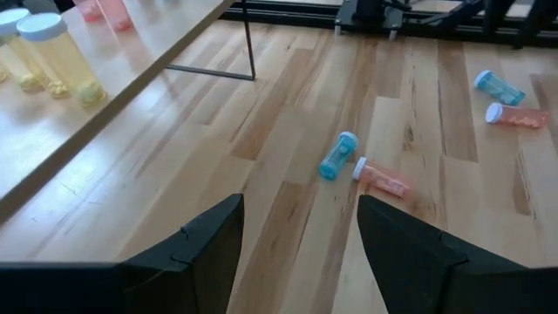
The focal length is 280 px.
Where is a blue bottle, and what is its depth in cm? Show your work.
Position in the image: (334, 161)
Edges: (323, 178), (353, 134)
Apparent span = √((353 − 323)² + (178 − 134)²) = 53 px
True span ≈ 6.7 cm
Distance from the camera = focal length × true span ÷ apparent span = 280 × 6.7 ÷ 53 = 35.4 cm
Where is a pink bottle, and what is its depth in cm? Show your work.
Position in the image: (377, 177)
Edges: (356, 166), (410, 193)
Apparent span = √((410 − 356)² + (193 − 166)²) = 60 px
True span ≈ 6.6 cm
Distance from the camera = focal length × true span ÷ apparent span = 280 × 6.6 ÷ 60 = 30.8 cm
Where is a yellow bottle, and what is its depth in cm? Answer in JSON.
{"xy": [44, 27], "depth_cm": 17.9}
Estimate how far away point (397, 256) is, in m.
0.08
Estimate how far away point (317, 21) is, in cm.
58.6
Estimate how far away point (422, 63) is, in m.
0.48
